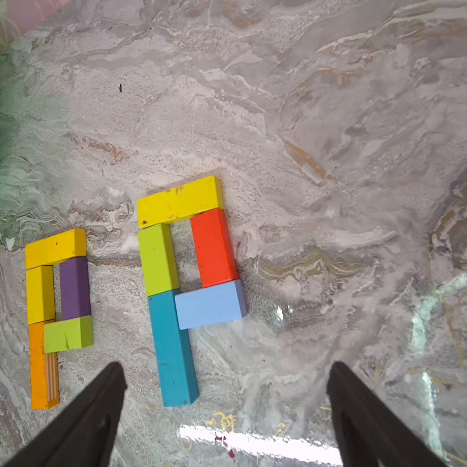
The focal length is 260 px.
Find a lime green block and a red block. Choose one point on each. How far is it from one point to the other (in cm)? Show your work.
Lime green block: at (156, 247), depth ≈ 25.1 cm
Red block: at (216, 258), depth ≈ 22.4 cm
Offset in the image plane ≈ 5.8 cm
Depth offset = 25.1 − 22.4 = 2.7 cm
Straight-line distance = √(offset in the image plane² + depth offset²) = √(5.8² + 2.7²) = 6.4 cm
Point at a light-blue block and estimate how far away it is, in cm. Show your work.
Location: (179, 390)
Edges: (156, 350), (190, 345)
Apparent size = √((190 − 156)² + (350 − 345)²) = 34 px
Actual size ≈ 3.2 cm
Depth = focal length × actual size / apparent size = 260 × 3.2 / 34 = 24.5 cm
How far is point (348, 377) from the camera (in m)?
0.084
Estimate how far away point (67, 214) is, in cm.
32.8
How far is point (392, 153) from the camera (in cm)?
19.3
